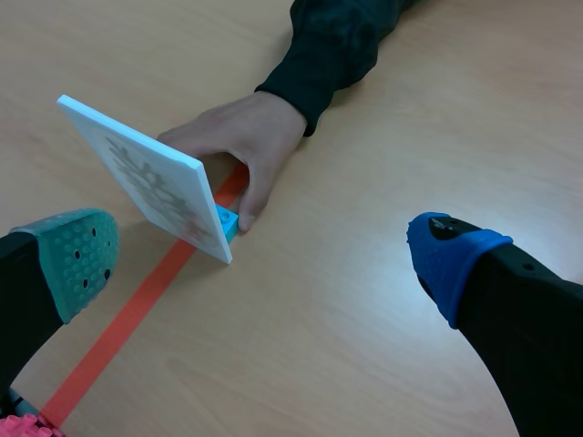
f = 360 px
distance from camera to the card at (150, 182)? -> 22 centimetres
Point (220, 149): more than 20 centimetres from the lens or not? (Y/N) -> Y
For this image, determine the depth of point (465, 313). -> 9 centimetres
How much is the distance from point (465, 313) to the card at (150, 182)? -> 20 centimetres
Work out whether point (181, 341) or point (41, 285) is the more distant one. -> Point (181, 341)
